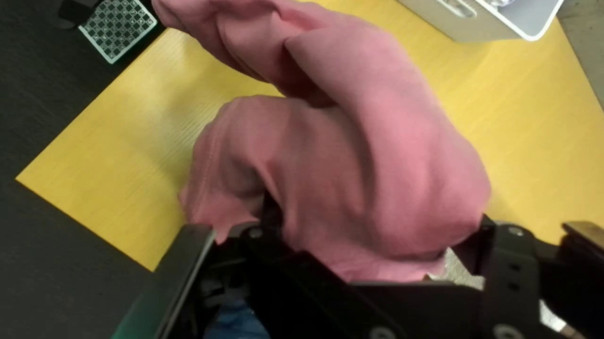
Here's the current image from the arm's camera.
The depth at the pink cloth at (x=321, y=155) is 15.2 cm.
The depth at pixel (x=67, y=250) is 126.7 cm.
The depth at pixel (x=571, y=157) is 78.9 cm.
The depth at pixel (x=395, y=145) is 13.4 cm.
The depth at pixel (x=405, y=225) is 13.9 cm.
The depth at pixel (x=440, y=301) is 9.0 cm.
Of pixel (x=451, y=325) and pixel (x=101, y=277), the more remote from the camera is pixel (x=101, y=277).
The actual distance between pixel (x=451, y=325) and the pink cloth at (x=321, y=155) is close to 8.7 cm.
